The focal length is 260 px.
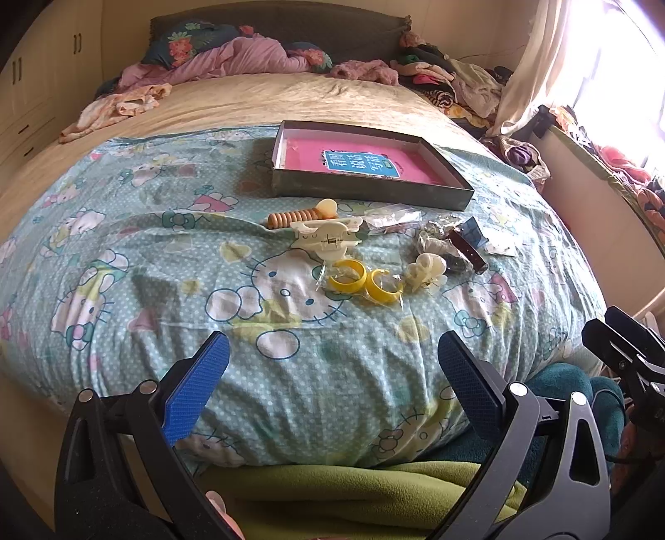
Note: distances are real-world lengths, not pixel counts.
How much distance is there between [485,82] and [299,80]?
4.487 ft

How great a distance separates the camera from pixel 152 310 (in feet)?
0.629

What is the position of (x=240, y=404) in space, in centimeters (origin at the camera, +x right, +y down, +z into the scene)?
(-7.1, 10.9, 16.9)

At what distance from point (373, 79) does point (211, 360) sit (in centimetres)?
165.8

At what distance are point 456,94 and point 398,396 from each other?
1.928m

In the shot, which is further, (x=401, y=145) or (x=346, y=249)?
(x=401, y=145)

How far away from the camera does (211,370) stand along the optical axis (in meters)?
0.090

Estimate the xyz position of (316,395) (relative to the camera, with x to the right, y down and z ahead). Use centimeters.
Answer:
(-1.2, 10.3, 18.4)

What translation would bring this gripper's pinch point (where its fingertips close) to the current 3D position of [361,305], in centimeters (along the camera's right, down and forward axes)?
(2.8, 0.3, 10.2)

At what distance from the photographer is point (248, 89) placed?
0.810m

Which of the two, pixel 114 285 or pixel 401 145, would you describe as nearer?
pixel 114 285

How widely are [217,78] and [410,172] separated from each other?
4.299ft

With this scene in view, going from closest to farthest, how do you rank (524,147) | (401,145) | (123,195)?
1. (123,195)
2. (401,145)
3. (524,147)

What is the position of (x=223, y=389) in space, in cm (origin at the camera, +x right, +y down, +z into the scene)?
(-8.4, 9.7, 17.0)

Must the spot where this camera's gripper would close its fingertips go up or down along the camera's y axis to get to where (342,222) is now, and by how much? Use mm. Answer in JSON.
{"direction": "up", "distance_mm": 79}

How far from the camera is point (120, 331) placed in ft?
0.564

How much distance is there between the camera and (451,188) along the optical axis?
33.2cm

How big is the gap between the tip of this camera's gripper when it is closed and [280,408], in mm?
98

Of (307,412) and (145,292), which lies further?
(145,292)

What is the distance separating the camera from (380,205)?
33.6cm

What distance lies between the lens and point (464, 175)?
0.474 metres

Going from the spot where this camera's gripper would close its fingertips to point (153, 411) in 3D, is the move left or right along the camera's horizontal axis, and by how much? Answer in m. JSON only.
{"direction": "left", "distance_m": 0.054}

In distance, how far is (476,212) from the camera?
37.2 cm

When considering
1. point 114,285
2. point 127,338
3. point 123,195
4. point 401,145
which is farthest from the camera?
point 401,145

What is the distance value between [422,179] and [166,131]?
0.579 meters

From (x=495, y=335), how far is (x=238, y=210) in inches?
12.84

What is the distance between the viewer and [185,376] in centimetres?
7.1
